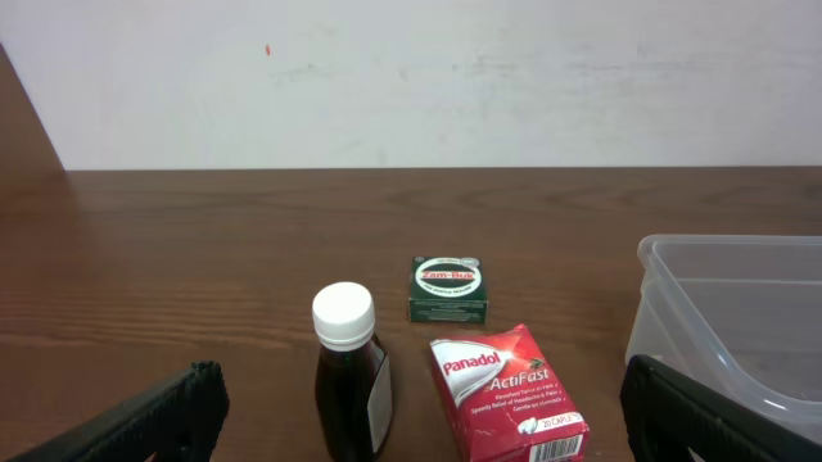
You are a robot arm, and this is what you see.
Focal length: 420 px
(1) If the end effector should aim straight at the red Panadol packet, what in-plane move is needed in cm? Format: JSON Count right and up as positive.
Solution: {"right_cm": 5.8, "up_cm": -12.2}
(2) If you want to line up with the container @ column 728, row 315, is it a left or a right move? Format: JSON
Solution: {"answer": "right"}
(3) If I'm looking through this camera, how far away is the red Panadol packet in cm? Format: JSON
Solution: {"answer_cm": 22.8}
(4) Along the tool's pointing axis, how far past the tip is the container @ column 728, row 315 in cm? Format: JSON
Solution: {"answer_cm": 15.5}
